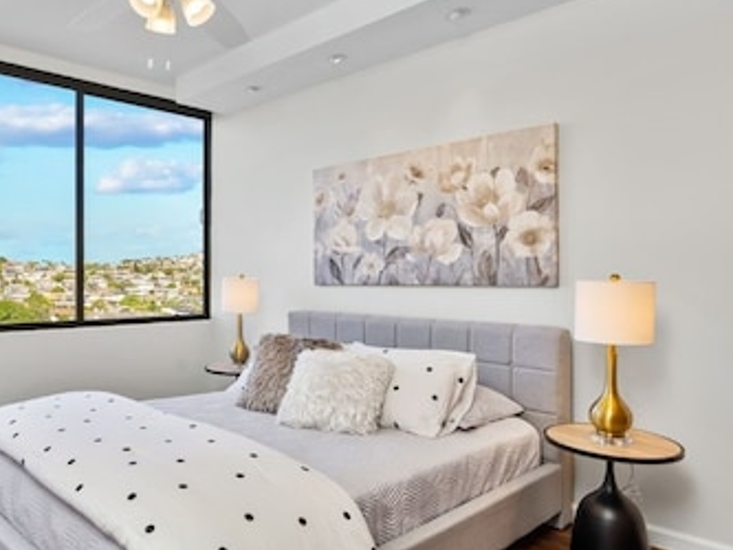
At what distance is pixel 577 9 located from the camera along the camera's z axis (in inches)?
135

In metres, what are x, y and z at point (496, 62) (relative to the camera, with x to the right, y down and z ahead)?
(0.69, -1.20, 3.68)

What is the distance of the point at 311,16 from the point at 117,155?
2.02 meters

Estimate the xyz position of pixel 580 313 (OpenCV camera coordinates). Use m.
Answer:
(0.89, 0.17, 2.93)

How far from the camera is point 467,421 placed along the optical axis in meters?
3.09

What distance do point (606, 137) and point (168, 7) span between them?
2230 millimetres

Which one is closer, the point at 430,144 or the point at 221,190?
the point at 430,144

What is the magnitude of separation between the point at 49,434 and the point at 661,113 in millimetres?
3088

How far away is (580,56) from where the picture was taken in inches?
135

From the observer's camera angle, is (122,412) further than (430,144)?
No

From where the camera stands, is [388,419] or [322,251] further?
[322,251]

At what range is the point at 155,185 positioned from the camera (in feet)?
16.4

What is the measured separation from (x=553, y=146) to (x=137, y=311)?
10.9 feet

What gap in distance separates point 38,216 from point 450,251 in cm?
295

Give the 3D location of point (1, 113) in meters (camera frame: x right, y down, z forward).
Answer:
(-2.64, -1.18, 4.01)

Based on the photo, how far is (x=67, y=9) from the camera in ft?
11.3

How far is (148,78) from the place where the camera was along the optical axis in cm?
477

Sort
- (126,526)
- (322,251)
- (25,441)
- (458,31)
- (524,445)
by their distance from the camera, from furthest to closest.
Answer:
1. (322,251)
2. (458,31)
3. (524,445)
4. (25,441)
5. (126,526)

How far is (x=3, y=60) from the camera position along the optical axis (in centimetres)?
393

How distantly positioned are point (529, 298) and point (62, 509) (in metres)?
2.60

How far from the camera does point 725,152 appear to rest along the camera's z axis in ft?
10.1

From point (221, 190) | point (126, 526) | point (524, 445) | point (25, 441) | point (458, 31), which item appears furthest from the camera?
point (221, 190)

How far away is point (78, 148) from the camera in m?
4.44
